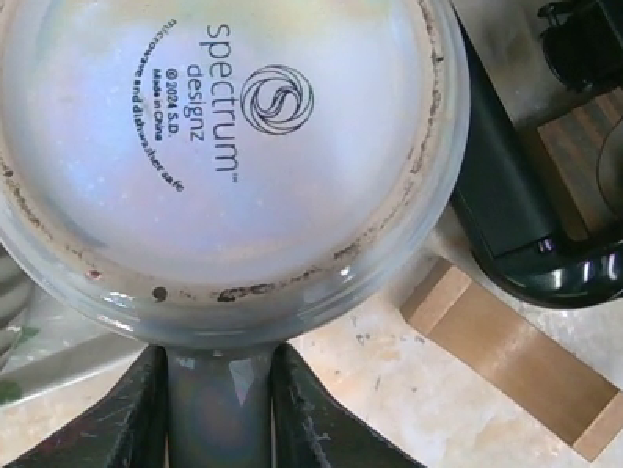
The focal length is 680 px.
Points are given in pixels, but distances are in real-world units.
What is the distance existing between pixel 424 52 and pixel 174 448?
0.078m

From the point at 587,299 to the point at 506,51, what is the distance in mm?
89

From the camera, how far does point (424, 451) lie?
0.254 metres

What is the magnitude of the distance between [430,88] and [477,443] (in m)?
0.181

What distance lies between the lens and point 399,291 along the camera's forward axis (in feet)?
0.820

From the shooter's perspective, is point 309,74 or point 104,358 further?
point 104,358

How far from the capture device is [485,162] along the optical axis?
0.695 ft

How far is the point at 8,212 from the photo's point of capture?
0.099 metres

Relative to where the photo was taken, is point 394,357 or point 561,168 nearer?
point 561,168

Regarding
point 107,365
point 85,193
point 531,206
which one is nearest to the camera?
point 85,193

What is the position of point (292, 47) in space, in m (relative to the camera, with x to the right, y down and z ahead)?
(-0.003, -0.028, 0.104)

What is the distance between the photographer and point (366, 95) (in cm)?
10.5

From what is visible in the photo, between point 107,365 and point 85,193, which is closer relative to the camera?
point 85,193

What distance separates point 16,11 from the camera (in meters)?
0.102

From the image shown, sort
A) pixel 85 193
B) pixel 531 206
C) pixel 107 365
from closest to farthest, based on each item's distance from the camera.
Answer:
pixel 85 193
pixel 531 206
pixel 107 365

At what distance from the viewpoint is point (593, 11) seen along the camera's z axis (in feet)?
0.625

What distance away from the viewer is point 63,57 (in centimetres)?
10.2

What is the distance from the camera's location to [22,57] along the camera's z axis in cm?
10.2

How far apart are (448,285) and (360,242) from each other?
5.07 inches

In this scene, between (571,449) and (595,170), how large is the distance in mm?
103

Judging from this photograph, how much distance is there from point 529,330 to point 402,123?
15.2cm

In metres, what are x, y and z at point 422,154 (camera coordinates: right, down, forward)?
(0.017, -0.012, 0.106)

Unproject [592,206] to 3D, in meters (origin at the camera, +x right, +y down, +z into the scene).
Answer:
(0.085, -0.008, 0.216)
